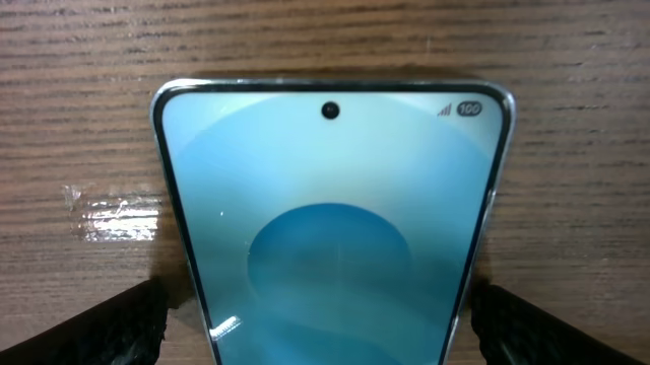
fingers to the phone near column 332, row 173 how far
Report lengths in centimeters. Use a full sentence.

The gap from the gripper tips to the phone near column 332, row 173 is around 4.3 centimetres.

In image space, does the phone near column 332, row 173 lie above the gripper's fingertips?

Yes.

